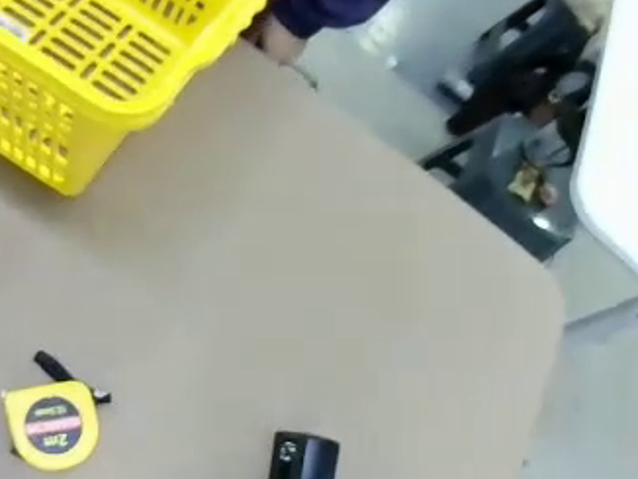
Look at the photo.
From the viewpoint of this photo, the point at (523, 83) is 185 centimetres away.
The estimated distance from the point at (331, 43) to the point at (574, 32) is 68 centimetres.
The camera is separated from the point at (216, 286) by 55 centimetres.
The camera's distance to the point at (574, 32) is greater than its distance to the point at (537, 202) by 34 centimetres.
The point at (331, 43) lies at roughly 197 centimetres from the camera.
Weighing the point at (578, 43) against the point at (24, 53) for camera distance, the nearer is the point at (24, 53).
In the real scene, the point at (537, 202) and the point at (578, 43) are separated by 63 centimetres, point to point.
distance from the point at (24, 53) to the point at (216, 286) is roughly 26 centimetres
